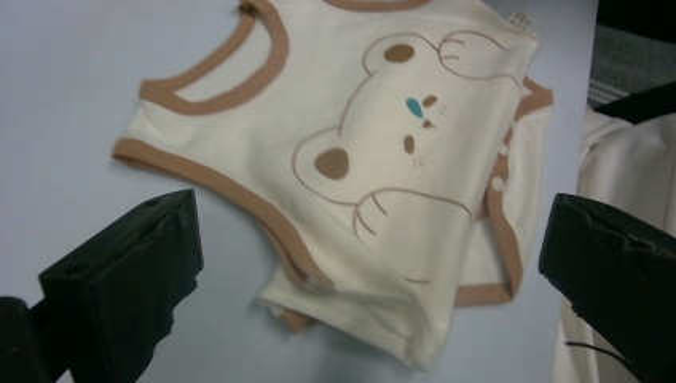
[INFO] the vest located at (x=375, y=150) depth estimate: 0.222 m
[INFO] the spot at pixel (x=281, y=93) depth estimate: 0.239 m
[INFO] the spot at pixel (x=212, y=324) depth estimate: 0.166 m
